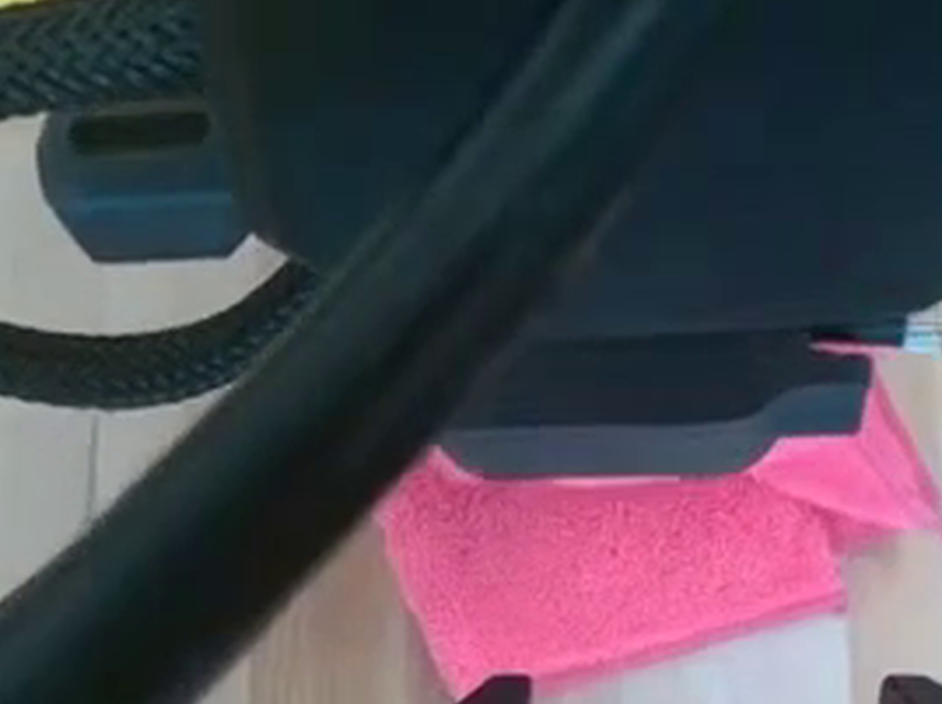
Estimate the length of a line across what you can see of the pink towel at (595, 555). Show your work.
Actual size ≈ 16.6 cm
Edge pixels: (403, 584), (940, 504)
Size in pixels = √((940 - 403)² + (584 - 504)²) = 543 px
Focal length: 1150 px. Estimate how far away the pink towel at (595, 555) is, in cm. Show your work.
Depth = focal length · actual size / size in pixels = 1150 · 16.6 / 543 = 35.2 cm
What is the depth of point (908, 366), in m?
0.362
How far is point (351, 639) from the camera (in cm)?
32.6
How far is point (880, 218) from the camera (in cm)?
8.1
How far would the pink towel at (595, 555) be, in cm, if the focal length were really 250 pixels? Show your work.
Depth = focal length · actual size / size in pixels = 250 · 16.6 / 543 = 7.6 cm
